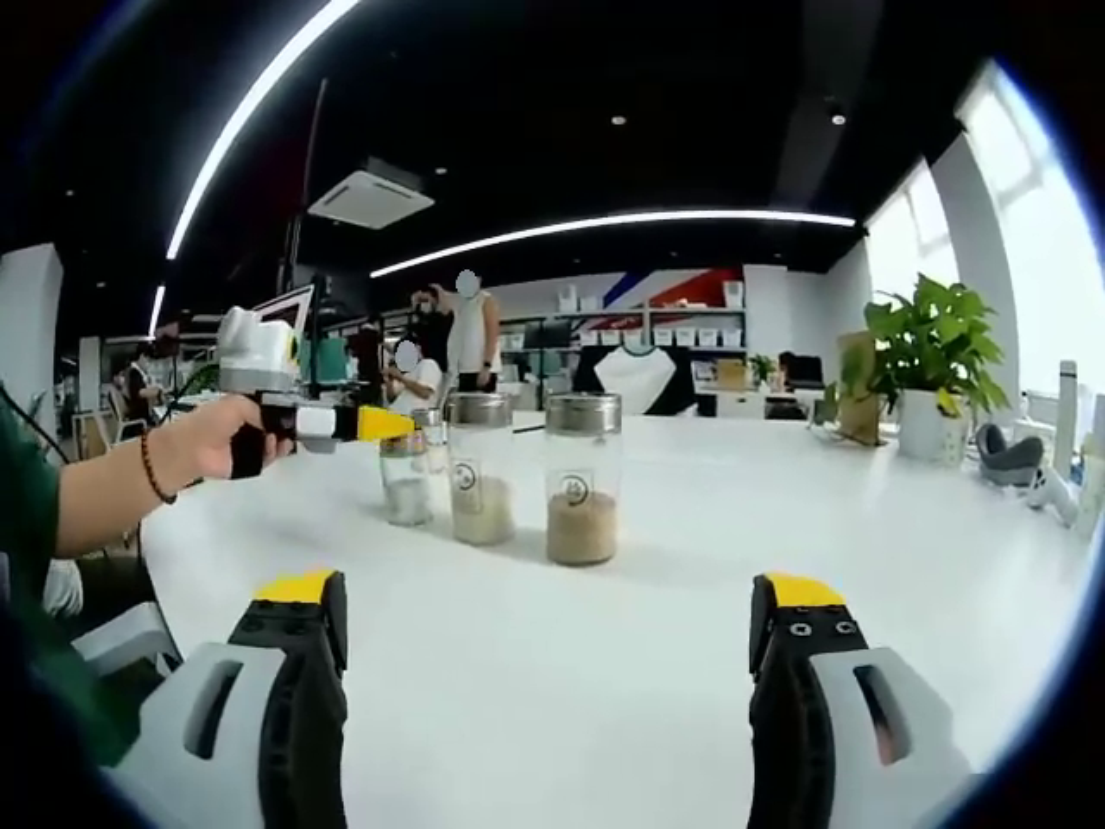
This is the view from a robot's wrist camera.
[request] Scanning the image right to left, which of the seasoning bottle seen at (x=580, y=422) or the small bottle seen at (x=401, y=453) would the arm reach last? Format: JSON
[reply] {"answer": "the small bottle"}
[request] To drag the seasoning bottle seen at (x=580, y=422) away from the small bottle seen at (x=401, y=453), should I pull it leftward in the picture? Format: JSON
[reply] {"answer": "no"}
